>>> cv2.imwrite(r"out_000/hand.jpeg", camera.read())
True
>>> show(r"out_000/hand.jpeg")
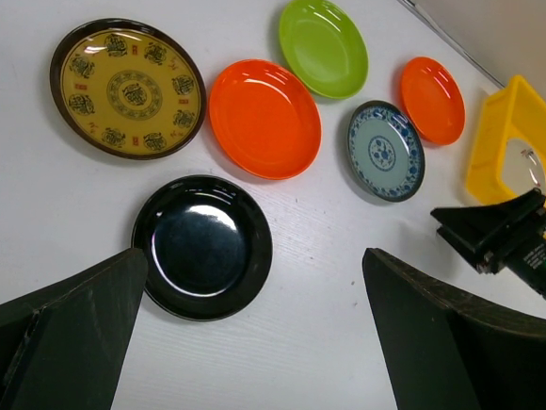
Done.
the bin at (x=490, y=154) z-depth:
60.6 centimeters
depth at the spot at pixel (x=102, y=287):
11.1 centimeters
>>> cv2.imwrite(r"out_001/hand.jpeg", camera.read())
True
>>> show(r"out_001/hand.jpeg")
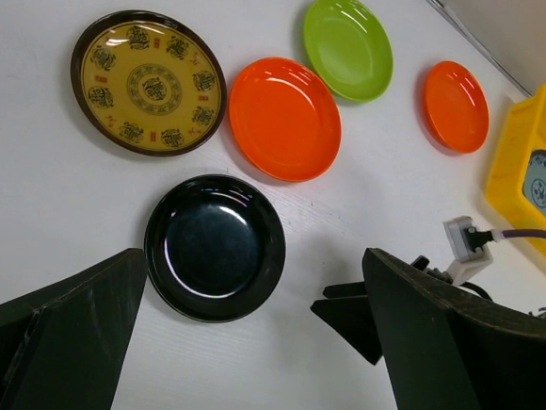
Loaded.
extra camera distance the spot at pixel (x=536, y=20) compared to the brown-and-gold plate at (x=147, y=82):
24.9 centimeters
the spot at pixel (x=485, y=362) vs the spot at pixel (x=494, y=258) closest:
the spot at pixel (x=485, y=362)
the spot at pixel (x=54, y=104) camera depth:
33.2 centimeters
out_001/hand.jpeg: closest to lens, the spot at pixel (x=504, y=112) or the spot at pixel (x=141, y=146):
the spot at pixel (x=141, y=146)
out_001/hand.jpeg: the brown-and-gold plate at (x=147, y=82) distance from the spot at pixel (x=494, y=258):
57.9 centimeters
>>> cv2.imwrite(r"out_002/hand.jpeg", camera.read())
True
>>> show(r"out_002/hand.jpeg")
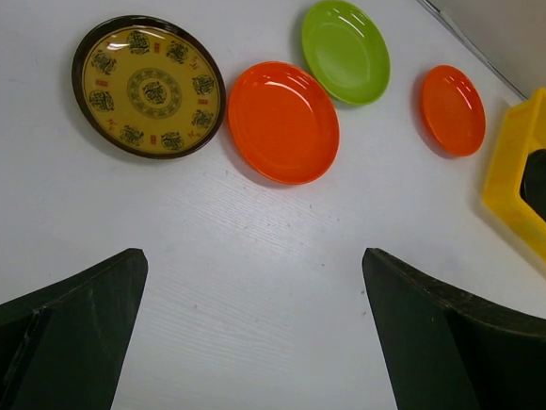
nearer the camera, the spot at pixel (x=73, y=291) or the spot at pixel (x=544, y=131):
the spot at pixel (x=73, y=291)
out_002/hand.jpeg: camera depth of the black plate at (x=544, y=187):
64.1 centimeters
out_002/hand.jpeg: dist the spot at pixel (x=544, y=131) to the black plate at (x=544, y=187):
13.0 centimeters
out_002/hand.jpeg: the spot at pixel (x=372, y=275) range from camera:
14.3 centimeters
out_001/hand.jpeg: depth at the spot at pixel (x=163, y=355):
34.6 centimeters
